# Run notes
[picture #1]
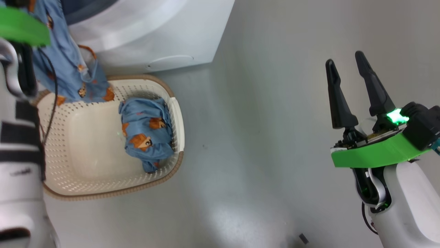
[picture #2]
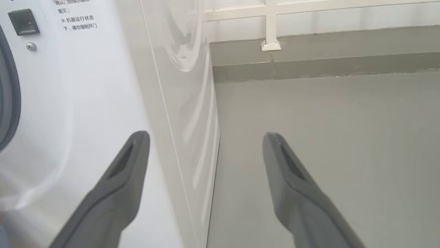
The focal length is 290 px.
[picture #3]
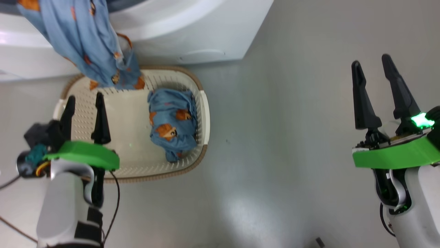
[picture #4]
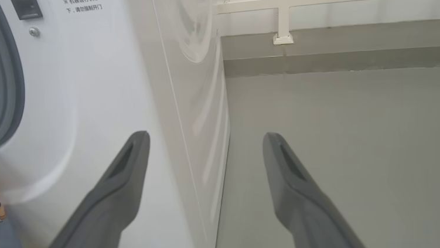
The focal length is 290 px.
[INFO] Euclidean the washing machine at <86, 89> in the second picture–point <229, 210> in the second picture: 44.3 centimetres
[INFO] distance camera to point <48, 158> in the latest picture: 33.4 centimetres
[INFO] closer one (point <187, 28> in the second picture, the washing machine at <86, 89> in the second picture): the washing machine at <86, 89> in the second picture
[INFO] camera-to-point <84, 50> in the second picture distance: 23.0 centimetres
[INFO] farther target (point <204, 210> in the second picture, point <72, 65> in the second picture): point <204, 210> in the second picture
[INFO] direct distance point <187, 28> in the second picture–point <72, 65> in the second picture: 24.4 centimetres
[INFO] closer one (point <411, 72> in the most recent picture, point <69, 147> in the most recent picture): point <69, 147> in the most recent picture
